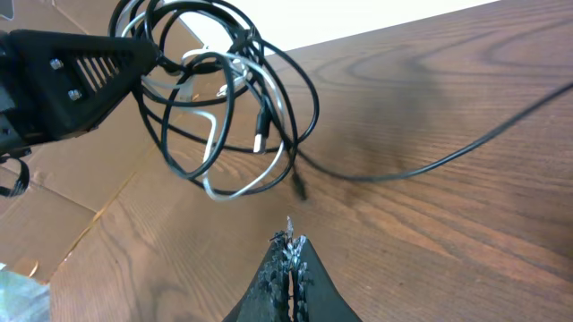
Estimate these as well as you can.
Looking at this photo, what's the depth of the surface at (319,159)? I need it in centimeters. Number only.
40.7
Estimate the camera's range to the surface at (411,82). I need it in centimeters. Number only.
38.8
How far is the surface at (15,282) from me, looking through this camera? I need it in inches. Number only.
29.4
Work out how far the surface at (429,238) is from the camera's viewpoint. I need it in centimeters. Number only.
25.6
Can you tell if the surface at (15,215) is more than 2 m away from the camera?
No
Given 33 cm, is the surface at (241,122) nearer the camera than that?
No
